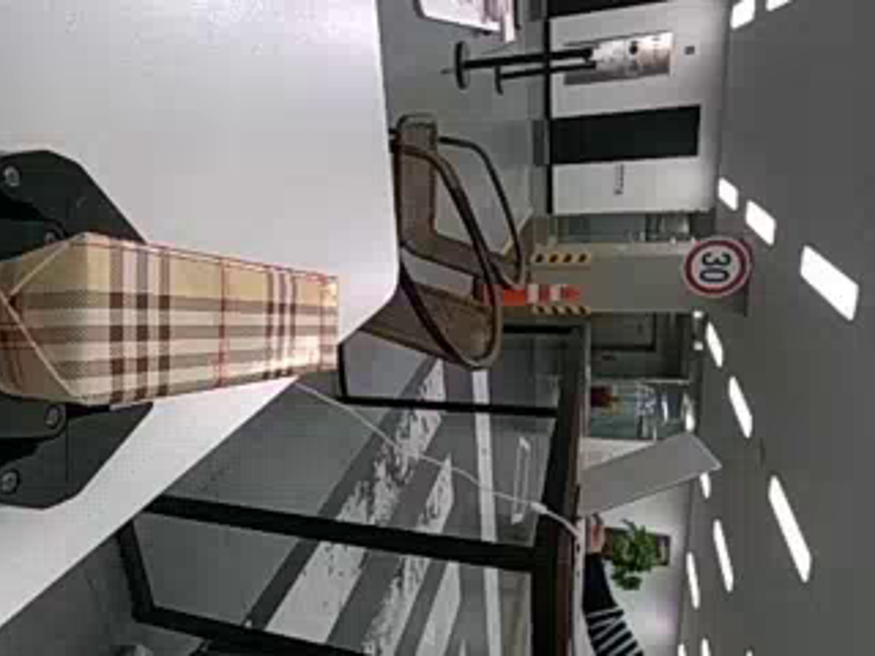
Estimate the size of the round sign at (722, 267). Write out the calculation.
Real size: about 45.5 cm
Endpoints: (684, 267), (750, 267)
Size in pixels = 750 - 684 = 66 px
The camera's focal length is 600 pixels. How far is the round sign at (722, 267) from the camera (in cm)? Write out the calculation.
Distance from the camera = focal length * real size / size in pixels = 600 * 45.5 / 66 = 413.6 cm
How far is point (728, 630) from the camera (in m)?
7.39
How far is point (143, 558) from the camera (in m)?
1.40
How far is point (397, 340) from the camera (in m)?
1.35
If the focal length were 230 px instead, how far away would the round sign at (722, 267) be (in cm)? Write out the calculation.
Distance from the camera = focal length * real size / size in pixels = 230 * 45.5 / 66 = 158.6 cm
